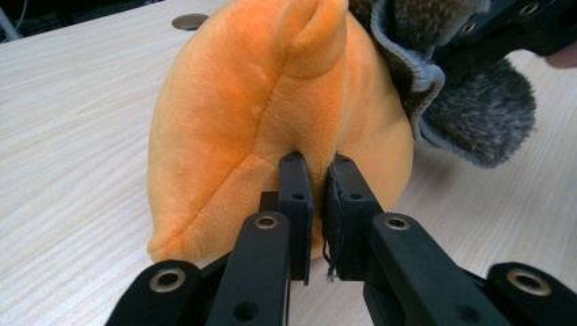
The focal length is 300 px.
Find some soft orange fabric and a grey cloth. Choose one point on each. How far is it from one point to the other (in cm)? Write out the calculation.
Soft orange fabric: at (276, 90), depth ≈ 9.4 cm
Grey cloth: at (471, 117), depth ≈ 14.5 cm
Offset across the image ≈ 9.5 cm
Depth offset = 14.5 − 9.4 = 5.1 cm
Total distance = √(offset across the image² + depth offset²) = √(9.5² + 5.1²) = 10.8 cm
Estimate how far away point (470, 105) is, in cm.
14.4
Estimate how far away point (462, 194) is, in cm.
20.1
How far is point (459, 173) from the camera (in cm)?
21.4
